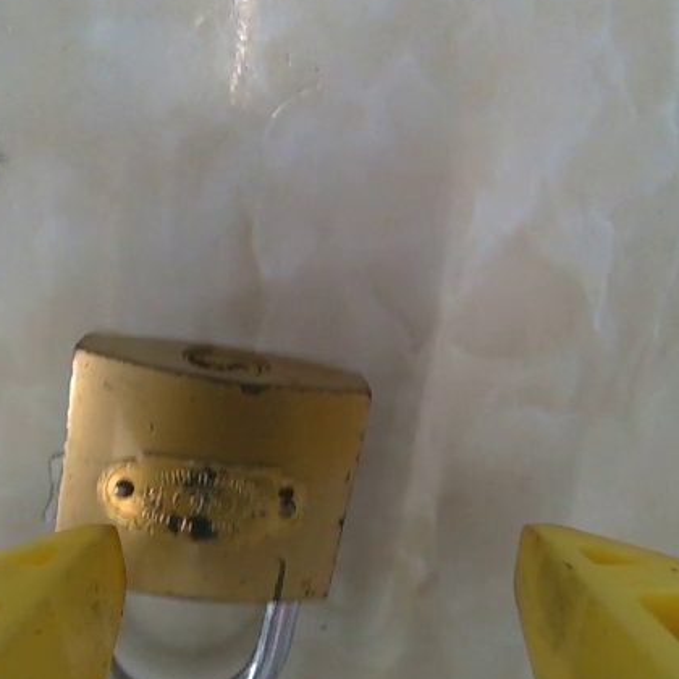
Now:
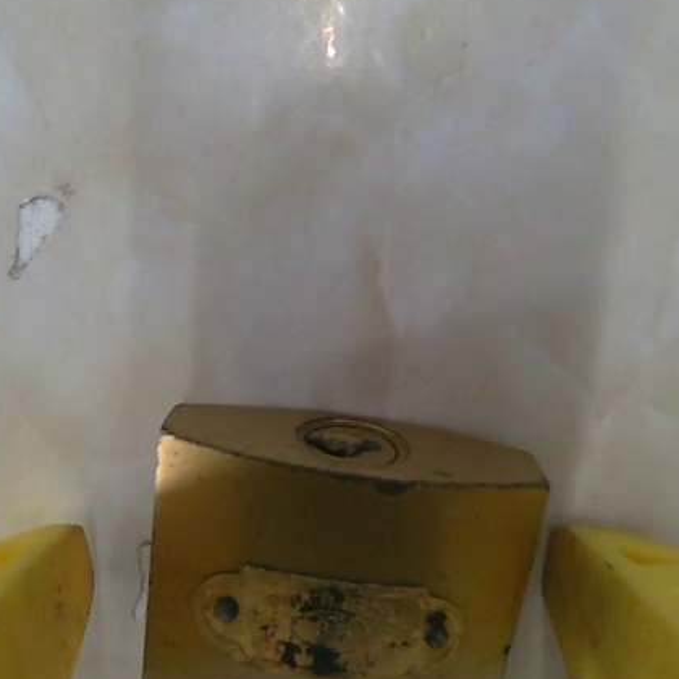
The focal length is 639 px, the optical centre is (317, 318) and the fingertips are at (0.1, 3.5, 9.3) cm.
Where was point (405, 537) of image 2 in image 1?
[262, 428]
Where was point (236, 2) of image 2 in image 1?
[145, 22]
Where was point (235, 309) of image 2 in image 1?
[137, 259]
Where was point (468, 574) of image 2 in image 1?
[310, 459]
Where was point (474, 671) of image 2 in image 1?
[316, 537]
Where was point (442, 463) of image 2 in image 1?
[293, 376]
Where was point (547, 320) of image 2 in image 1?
[376, 276]
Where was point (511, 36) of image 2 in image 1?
[350, 64]
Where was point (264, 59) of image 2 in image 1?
[165, 67]
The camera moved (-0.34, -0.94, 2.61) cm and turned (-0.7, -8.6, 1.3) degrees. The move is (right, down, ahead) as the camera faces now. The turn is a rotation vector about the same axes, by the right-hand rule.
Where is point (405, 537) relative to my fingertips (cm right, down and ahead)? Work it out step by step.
Same point in image 1: (262, 428)
Lens distortion: small
With the camera's turn undone = (262, 428) rotated by (0.7, 8.6, -1.3) degrees = (361, 420)
Parallax in y = 420 - 537 = -117 px
Pixels from centre = 420 - 318 = 102 px
Depth = (focal length * move down - pixels from centre * move ahead) / parallax = (639 * (-0.94) - 102 * 2.61) / (-117) = (-600.66 - 266.22) / (-117) = -866.88 / (-117) = 7.4 cm
Right of the camera = (x - centre x) * depth / focal length = (405 - 317) * 7.4 / 639 = 1.0 cm
Down from the camera = (y - centre y) * depth / focal length = (537 - 318) * 7.4 / 639 = 2.5 cm
From the fingertips = (right, down, depth) - fingertips = (1.0, 2.5, 7.4) - (0.1, 3.5, 9.3) = (0.9, -1.0, -1.9) cm
If I closed now, would that point be between the fingertips? maybe
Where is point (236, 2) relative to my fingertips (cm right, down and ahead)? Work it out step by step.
Same point in image 1: (145, 22)
Lens distortion: small
With the camera's turn undone = (145, 22) rotated by (0.7, 8.6, -1.3) degrees = (237, 24)
Parallax in y = 24 - 2 = 22 px
Pixels from centre = 24 - 318 = -294 px
Depth = (focal length * move down - pixels from centre * move ahead) / parallax = (639 * (-0.94) - (-294) * 2.61) / 22 = (-600.66 - (-767.34)) / 22 = 166.68 / 22 = 7.6 cm
Right of the camera = (x - centre x) * depth / focal length = (236 - 317) * 7.6 / 639 = -1.0 cm
Down from the camera = (y - centre y) * depth / focal length = (2 - 318) * 7.6 / 639 = -3.8 cm
From the fingertips = (right, down, depth) - fingertips = (-1.0, -3.8, 7.6) - (0.1, 3.5, 9.3) = (-1.1, -7.3, -1.7) cm
If I closed now, would that point be between the fingertips? no
